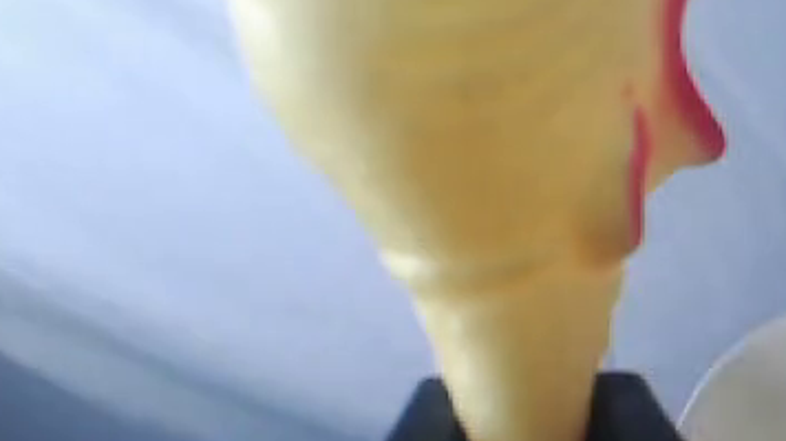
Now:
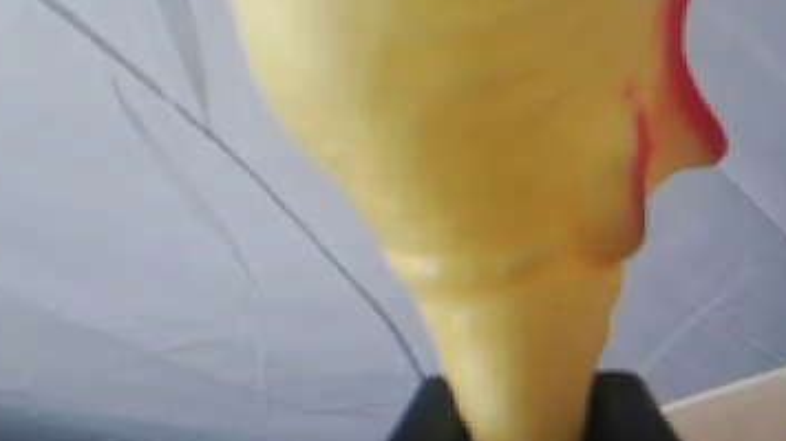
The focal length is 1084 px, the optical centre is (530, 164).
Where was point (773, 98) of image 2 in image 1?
out of view
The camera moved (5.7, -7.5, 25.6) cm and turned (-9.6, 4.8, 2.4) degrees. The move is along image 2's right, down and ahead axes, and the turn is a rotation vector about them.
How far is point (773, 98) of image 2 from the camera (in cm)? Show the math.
Same point in image 1: out of view, so can't triangulate
Depth by eye ≈ 40.1 cm
